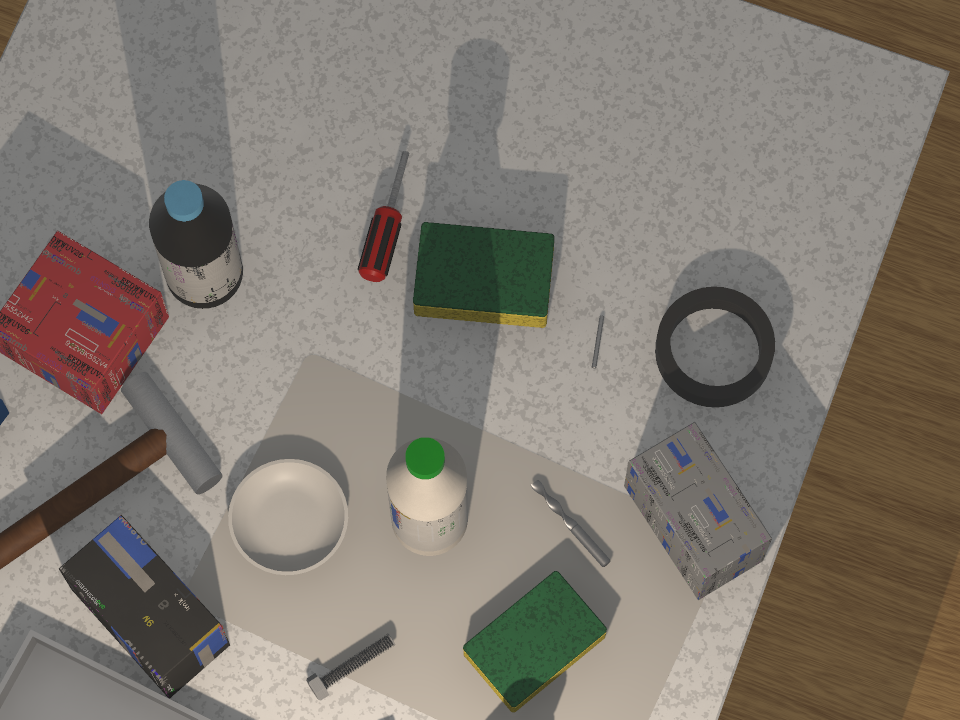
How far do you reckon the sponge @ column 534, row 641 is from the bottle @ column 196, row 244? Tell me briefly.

Going straight from the sponge @ column 534, row 641 to the bottle @ column 196, row 244 covers 0.42 m.

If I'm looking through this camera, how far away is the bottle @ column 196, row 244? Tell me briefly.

From where the picture was taken, the bottle @ column 196, row 244 is about 2.25 m away.

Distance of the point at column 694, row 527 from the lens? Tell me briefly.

From the lens, the point at column 694, row 527 is about 2.23 m away.

